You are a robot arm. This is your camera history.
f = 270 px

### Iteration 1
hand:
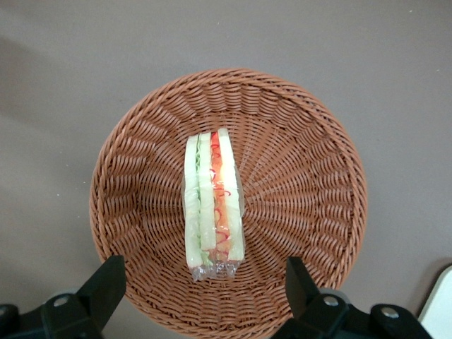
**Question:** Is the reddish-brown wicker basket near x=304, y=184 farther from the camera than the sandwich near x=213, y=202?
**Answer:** yes


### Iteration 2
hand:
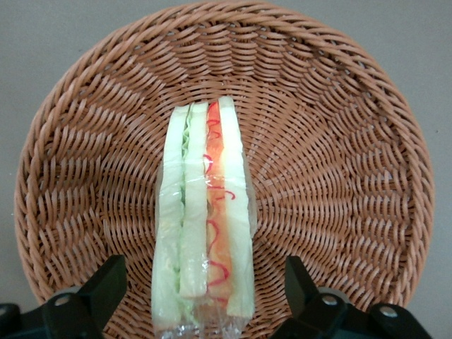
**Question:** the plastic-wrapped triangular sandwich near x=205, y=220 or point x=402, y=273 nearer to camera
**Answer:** plastic-wrapped triangular sandwich near x=205, y=220

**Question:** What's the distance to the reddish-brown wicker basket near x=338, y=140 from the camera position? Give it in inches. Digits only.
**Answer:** 9.2

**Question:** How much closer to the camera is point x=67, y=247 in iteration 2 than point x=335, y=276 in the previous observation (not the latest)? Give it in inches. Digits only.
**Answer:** 3.3


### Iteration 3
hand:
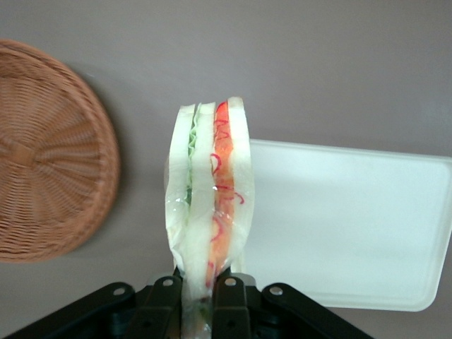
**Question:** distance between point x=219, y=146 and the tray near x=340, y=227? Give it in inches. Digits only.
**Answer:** 14.6

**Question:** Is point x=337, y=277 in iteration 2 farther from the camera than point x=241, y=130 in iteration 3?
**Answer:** yes

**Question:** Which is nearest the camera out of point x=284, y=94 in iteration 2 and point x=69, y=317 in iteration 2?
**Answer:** point x=69, y=317 in iteration 2

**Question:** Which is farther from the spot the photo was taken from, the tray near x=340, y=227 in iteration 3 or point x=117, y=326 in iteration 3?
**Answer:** tray near x=340, y=227 in iteration 3

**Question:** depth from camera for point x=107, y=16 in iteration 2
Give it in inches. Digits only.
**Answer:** 8.9

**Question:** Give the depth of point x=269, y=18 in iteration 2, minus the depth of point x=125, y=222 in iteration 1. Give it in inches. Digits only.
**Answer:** -5.4

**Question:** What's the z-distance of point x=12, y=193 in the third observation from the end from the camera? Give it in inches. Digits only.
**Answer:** 13.1

